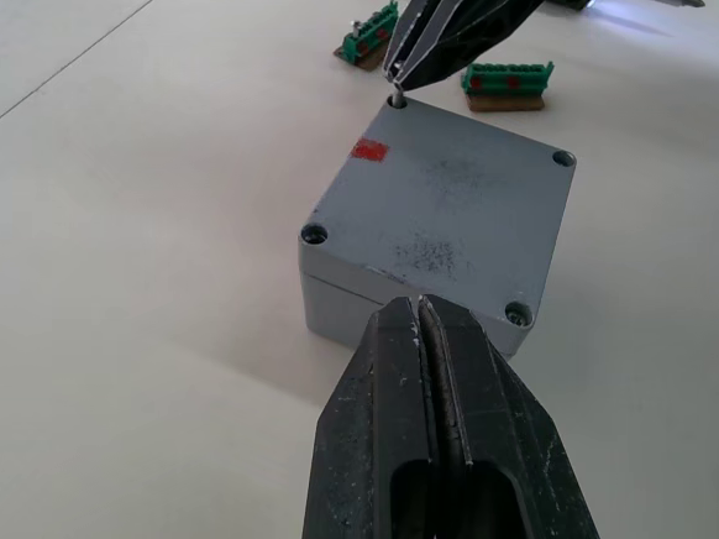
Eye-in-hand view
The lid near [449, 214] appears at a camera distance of 13.8 centimetres.
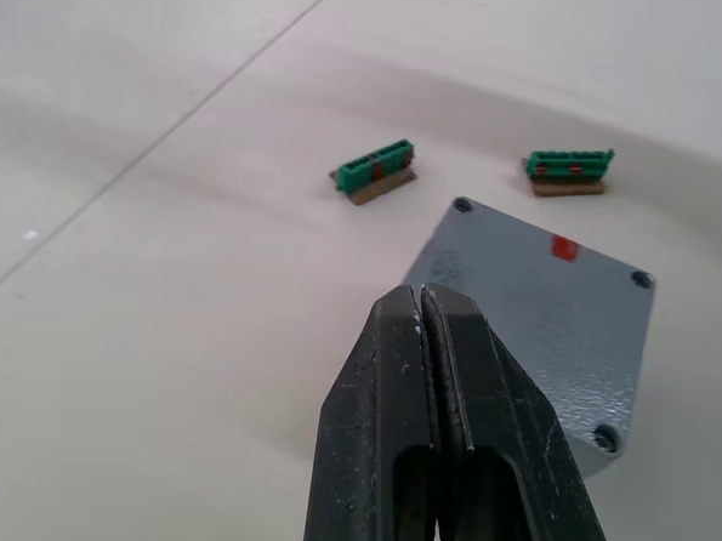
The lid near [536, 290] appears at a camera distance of 14.0 centimetres.
